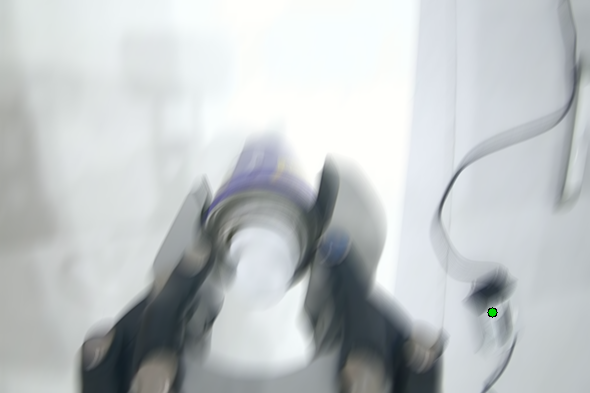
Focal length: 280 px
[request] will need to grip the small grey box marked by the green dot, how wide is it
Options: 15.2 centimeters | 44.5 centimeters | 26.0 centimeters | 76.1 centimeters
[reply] 15.2 centimeters
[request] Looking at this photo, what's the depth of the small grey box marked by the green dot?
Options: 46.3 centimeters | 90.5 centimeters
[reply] 90.5 centimeters
